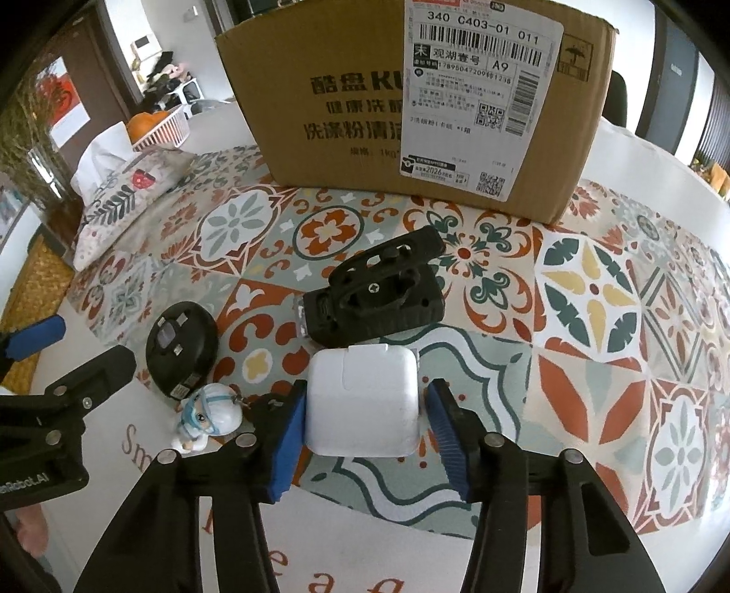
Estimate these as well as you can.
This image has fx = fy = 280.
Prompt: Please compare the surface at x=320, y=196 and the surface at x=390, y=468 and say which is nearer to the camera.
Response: The surface at x=390, y=468

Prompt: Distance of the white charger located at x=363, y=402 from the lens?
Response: 9.4 cm

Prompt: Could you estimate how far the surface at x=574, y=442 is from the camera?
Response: 10.0 cm

